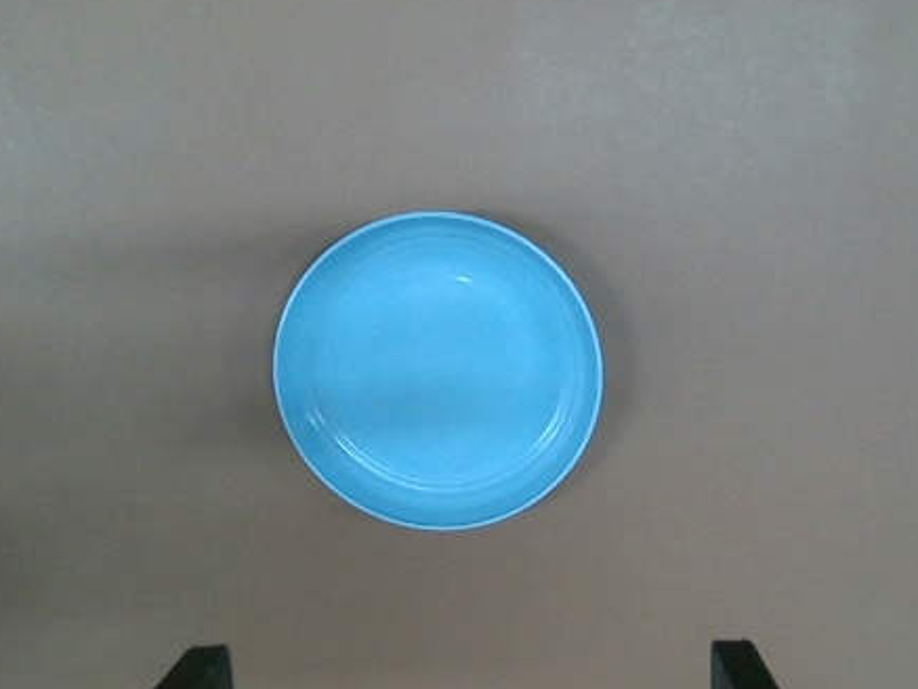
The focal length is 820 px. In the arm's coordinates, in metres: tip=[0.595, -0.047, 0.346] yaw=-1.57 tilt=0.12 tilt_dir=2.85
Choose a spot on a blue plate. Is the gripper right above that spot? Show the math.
Blue plate: pixel (437, 372)
Going straight down, the gripper lands at: (523, 328)
Gap right in the picture ≈ -0.053 m
Gap up in the picture ≈ -0.028 m
Picture right, in the arm's axes = (cos(yaw), sin(yaw)) = (cos(-1.57), sin(-1.57)) = (0.001, -1.000)
Picture up, in the arm's axes = (-sin(yaw), cos(yaw)) = (1.000, 0.001)
Move = gap right × picture right + gap up × picture up = -0.053 × (0.001, -1.000) + (-0.028) × (1.000, 0.001) = (-0.028, 0.053) m
Target = tip + move = (0.595, -0.047) + (-0.028, 0.053) = (0.567, 0.006) m
Length of the move = √((-0.028)² + 0.053²) = 0.060 m
Lined up (within 0.02 m)? 0.060 ≥ 0.02, so no
